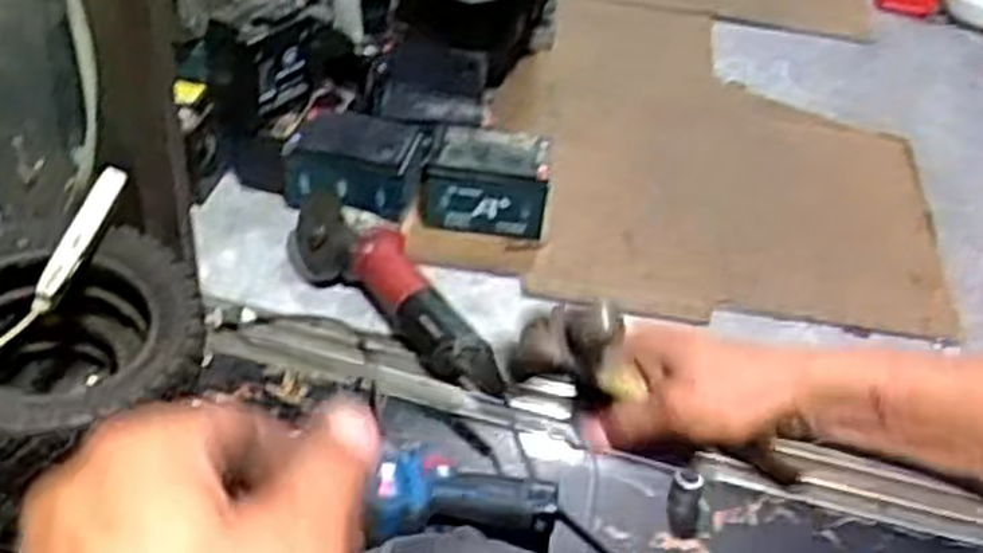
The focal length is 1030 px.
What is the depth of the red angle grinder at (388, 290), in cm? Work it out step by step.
Endpoints: (295, 224), (507, 381)
Physical size ~ 29.2 cm
Size in pixels = sqrt((507 - 295)**2 + (381 - 224)**2) = 264 px
Depth = focal length * physical size / size in pixels = 1030 * 29.2 / 264 = 113.9 cm
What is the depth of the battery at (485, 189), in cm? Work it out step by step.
Endpoints: (422, 173), (548, 189)
Physical size ~ 16.1 cm
Size in pixels = sqrt((548 - 422)**2 + (189 - 173)**2) = 127 px
Depth = focal length * physical size / size in pixels = 1030 * 16.1 / 127 = 130.6 cm
